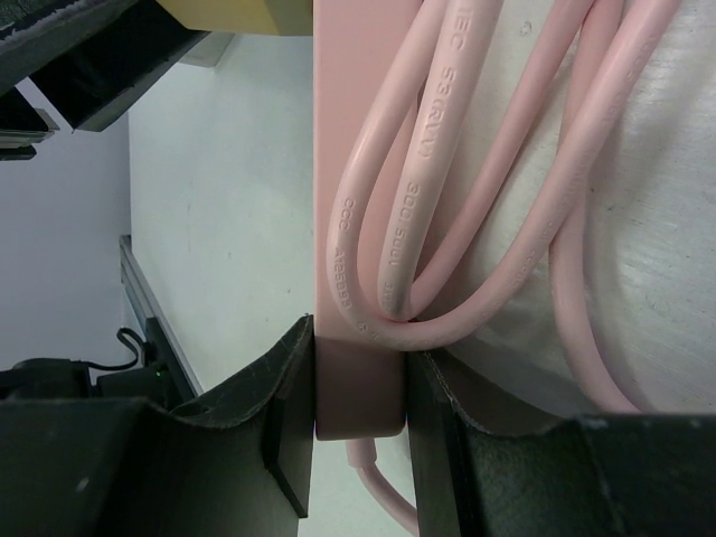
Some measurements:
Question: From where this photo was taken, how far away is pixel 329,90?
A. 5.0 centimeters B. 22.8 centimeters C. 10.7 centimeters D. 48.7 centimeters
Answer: C.

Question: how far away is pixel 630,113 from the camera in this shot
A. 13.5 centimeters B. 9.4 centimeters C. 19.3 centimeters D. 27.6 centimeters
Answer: B.

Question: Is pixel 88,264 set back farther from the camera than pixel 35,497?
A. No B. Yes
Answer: B.

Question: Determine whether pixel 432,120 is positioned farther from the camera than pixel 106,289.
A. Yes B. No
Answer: B.

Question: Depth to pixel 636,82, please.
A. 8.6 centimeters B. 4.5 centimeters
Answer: A.

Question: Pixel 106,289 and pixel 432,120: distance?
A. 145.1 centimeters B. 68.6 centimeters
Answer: B.

